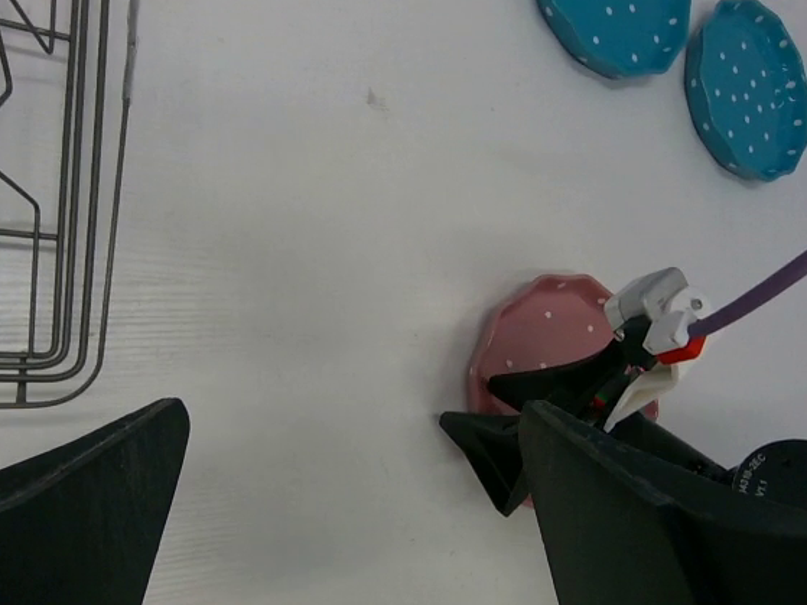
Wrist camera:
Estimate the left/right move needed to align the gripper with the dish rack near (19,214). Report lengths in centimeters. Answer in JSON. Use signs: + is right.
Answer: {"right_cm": -18.6}
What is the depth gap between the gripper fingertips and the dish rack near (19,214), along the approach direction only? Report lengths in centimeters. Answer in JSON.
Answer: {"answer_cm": 16.3}
